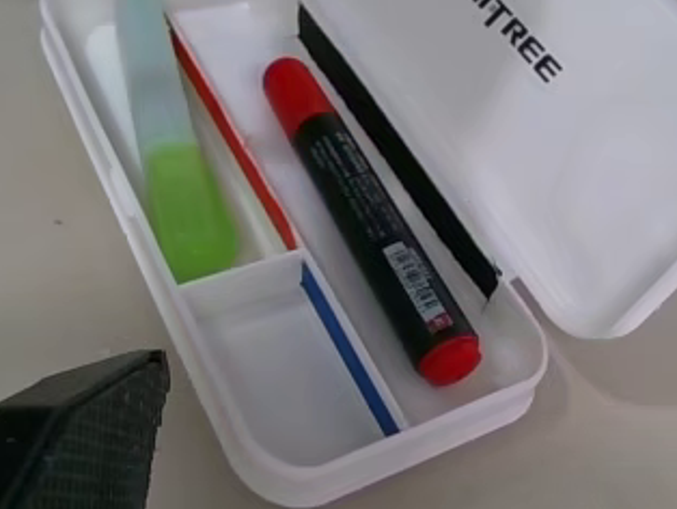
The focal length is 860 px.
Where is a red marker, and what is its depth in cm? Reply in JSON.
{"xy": [438, 339], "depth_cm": 21.8}
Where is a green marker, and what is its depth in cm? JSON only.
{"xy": [195, 231], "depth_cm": 22.9}
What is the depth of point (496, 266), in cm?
24.4
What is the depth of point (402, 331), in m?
0.226
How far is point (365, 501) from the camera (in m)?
0.218
